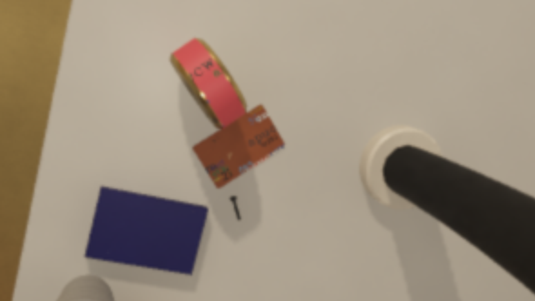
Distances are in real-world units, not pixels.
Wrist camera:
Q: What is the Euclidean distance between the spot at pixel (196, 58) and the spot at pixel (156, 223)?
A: 18.2 centimetres
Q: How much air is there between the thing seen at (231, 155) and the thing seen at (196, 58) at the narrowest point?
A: 2.5 centimetres
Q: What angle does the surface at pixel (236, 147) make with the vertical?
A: 90 degrees
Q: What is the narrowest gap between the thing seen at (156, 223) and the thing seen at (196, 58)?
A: 9.1 centimetres
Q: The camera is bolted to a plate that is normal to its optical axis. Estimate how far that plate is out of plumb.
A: 70 degrees
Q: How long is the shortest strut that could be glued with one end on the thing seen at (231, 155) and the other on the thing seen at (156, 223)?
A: 2.2 centimetres
